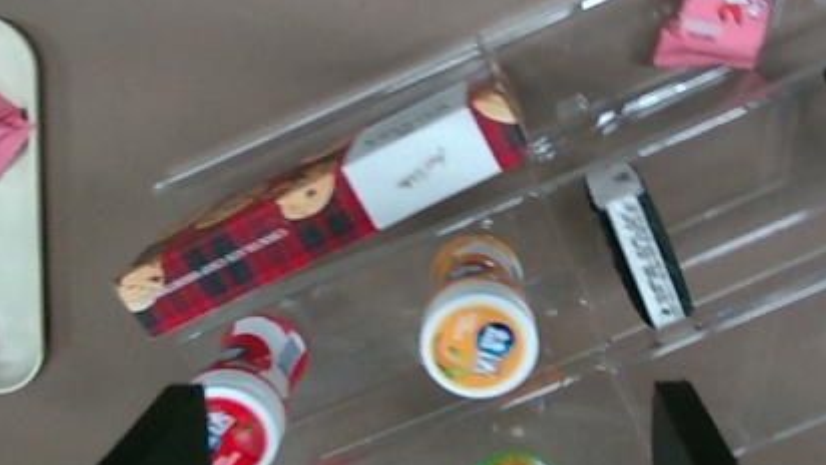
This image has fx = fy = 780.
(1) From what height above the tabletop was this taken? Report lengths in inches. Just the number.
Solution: 19.8
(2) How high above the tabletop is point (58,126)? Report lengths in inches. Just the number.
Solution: 0.0
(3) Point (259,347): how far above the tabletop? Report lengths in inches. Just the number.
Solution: 4.8
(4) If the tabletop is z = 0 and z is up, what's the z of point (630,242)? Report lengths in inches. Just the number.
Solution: 5.6
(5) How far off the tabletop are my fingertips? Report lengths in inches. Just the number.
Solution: 14.2
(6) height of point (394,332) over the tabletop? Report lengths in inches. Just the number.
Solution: 1.2
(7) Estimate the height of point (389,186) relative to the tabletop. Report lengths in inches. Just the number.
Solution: 4.4
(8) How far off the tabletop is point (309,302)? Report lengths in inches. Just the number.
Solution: 1.2
